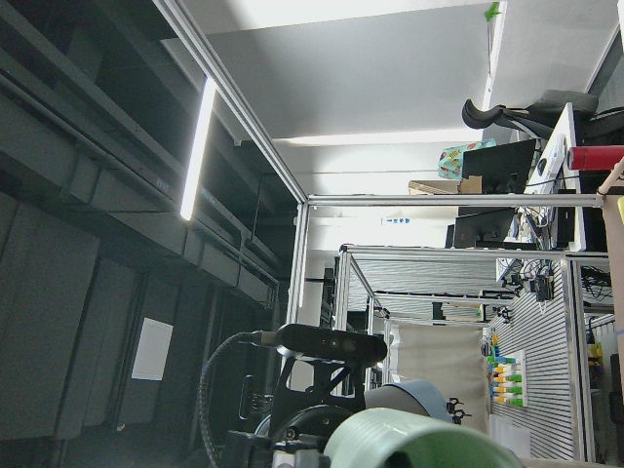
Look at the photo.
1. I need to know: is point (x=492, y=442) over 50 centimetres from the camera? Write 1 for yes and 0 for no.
0
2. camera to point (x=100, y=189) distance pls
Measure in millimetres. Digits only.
2962
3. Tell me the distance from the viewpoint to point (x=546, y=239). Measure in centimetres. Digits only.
211.9
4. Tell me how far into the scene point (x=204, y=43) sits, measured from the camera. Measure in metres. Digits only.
0.892
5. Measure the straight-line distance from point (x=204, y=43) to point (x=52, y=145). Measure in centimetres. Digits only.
213.4
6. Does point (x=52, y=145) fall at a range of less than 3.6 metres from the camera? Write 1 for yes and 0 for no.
1
